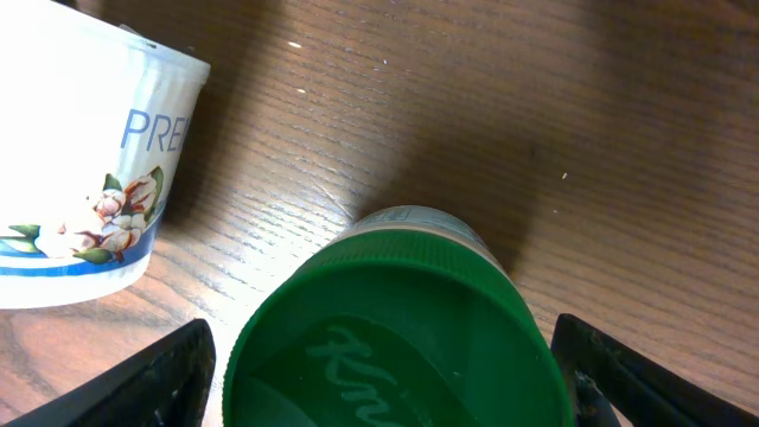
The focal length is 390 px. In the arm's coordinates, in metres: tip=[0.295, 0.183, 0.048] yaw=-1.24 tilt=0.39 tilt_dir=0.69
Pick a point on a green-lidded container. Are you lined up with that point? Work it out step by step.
Green-lidded container: at (391, 342)
Where the gripper would land: (375, 353)
Error right in the picture ≈ 0.006 m
Error up in the picture ≈ 0.013 m
Picture right, in the arm's axes = (cos(yaw), sin(yaw)) = (cos(-1.24), sin(-1.24)) = (0.325, -0.946)
Picture up, in the arm's axes = (-sin(yaw), cos(yaw)) = (0.946, 0.325)
Move = error right × picture right + error up × picture up = 0.006 × (0.325, -0.946) + 0.013 × (0.946, 0.325) = (0.014, -0.001) m
Target = tip + move = (0.295, 0.183) + (0.014, -0.001) = (0.309, 0.182) m
Length of the move = √(0.014² + (-0.001)²) = 0.014 m
Lined up (within 0.02 m)? 0.014 < 0.02, so yes
